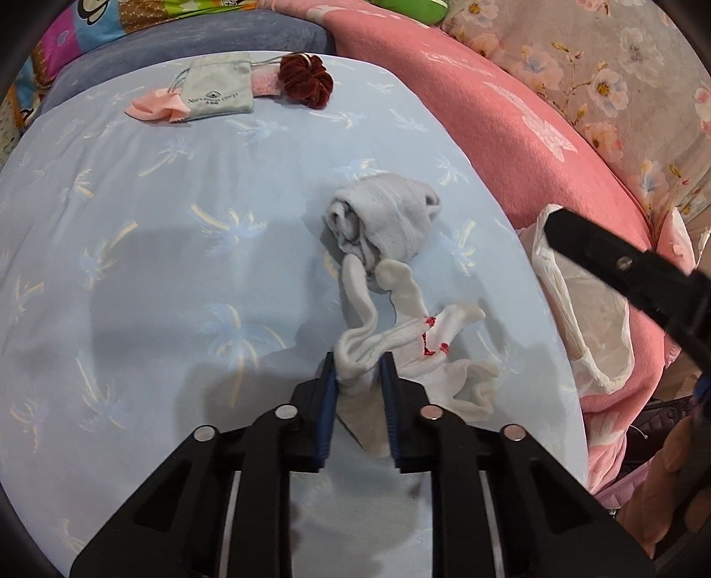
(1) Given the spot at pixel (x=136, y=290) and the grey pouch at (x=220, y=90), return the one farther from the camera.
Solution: grey pouch at (x=220, y=90)
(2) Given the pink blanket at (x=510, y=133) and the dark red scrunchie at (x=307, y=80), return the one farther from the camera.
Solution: pink blanket
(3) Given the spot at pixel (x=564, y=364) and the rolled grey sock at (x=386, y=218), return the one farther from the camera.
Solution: spot at pixel (x=564, y=364)
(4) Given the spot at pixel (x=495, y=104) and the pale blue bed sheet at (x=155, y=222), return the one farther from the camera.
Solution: spot at pixel (x=495, y=104)
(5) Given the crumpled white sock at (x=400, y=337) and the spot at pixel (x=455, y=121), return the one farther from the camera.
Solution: spot at pixel (x=455, y=121)
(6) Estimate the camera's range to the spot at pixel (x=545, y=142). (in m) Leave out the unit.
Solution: 0.329
